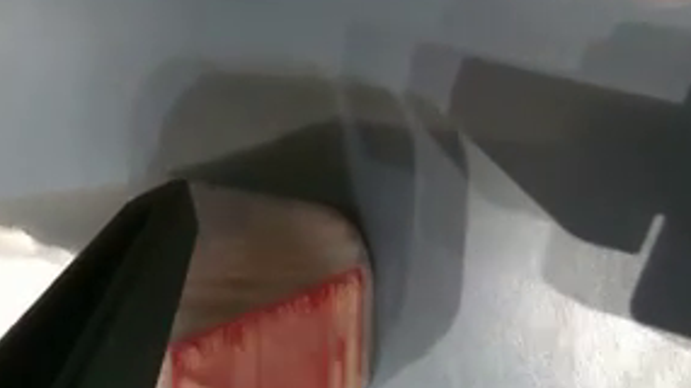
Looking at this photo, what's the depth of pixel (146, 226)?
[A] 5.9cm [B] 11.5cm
B
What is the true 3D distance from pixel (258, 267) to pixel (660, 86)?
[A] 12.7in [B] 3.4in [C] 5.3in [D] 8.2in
B
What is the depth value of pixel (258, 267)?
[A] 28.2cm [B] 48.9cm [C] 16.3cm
C
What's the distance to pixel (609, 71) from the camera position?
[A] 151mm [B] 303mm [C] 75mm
A
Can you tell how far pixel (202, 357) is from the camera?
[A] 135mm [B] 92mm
A
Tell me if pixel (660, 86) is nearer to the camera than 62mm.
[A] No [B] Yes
A
